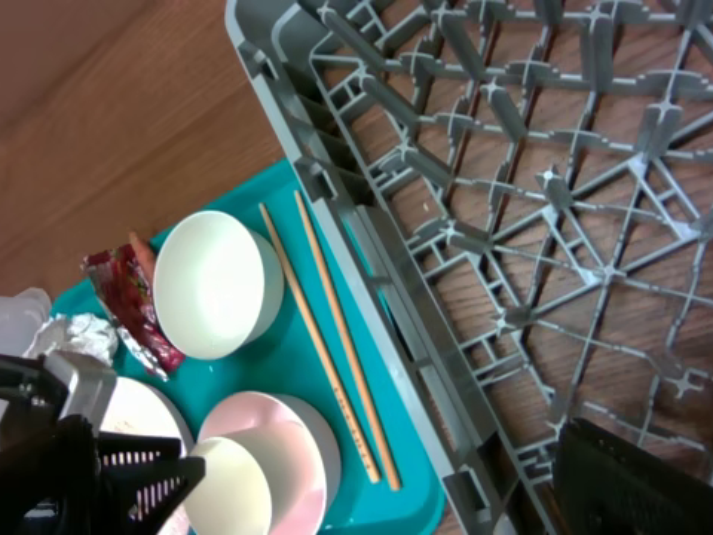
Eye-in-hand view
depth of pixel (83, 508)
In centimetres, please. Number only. 8.7
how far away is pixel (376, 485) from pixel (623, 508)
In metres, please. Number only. 0.309
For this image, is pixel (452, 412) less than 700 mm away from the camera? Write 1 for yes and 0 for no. 1
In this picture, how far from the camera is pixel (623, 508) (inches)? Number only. 3.0
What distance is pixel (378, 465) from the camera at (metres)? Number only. 0.359
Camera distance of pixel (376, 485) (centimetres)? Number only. 36.0
